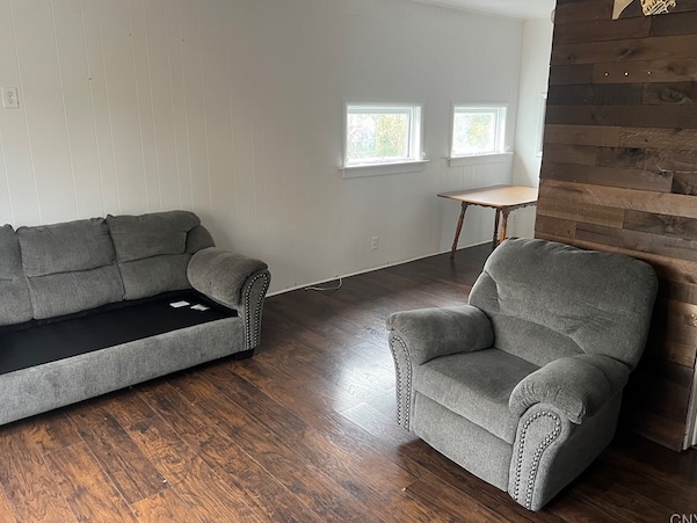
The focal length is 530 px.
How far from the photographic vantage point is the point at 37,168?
3.10 metres

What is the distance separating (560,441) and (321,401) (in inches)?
51.4

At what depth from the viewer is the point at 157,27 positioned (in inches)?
133

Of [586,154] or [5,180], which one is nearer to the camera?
[586,154]

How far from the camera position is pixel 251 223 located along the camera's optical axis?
13.4 feet

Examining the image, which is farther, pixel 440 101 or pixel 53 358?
pixel 440 101

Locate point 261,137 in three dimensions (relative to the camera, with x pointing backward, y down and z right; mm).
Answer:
(-3993, -936, -655)

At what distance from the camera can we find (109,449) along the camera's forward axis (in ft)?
7.83

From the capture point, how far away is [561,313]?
7.51 feet

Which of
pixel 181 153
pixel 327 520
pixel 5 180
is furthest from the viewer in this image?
pixel 181 153

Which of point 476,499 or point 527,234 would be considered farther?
point 527,234

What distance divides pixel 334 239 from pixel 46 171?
7.51ft

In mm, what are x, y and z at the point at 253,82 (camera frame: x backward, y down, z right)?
(-3862, -1304, -694)

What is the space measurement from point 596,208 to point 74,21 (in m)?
3.05

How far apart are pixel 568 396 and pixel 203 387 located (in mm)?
1932

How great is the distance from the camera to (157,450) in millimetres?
2379

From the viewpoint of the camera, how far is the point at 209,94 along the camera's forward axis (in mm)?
3673

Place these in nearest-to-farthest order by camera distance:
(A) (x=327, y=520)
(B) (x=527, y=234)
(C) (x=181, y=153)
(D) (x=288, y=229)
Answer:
1. (A) (x=327, y=520)
2. (C) (x=181, y=153)
3. (D) (x=288, y=229)
4. (B) (x=527, y=234)

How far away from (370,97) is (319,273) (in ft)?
5.21

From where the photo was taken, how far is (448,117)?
210 inches

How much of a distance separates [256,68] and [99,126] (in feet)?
3.92

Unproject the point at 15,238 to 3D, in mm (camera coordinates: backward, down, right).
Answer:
(-2929, -128, -1836)

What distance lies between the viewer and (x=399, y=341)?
7.59 feet
